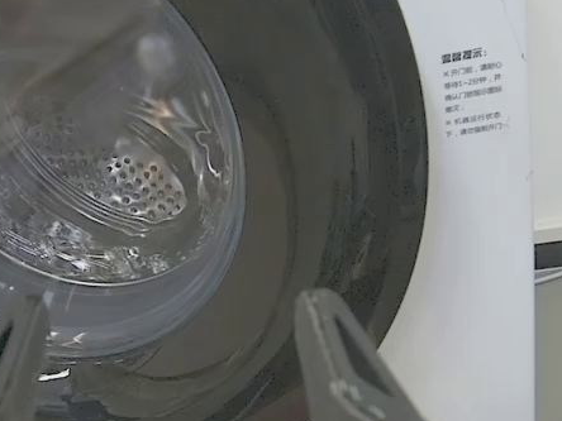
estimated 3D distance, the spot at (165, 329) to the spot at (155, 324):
1.0 cm.
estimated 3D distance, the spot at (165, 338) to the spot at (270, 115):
15.8 cm.
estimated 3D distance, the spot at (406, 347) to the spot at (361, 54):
18.5 cm.
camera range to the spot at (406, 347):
38.6 cm.
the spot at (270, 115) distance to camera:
30.2 cm.
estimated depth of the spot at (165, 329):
37.6 cm.
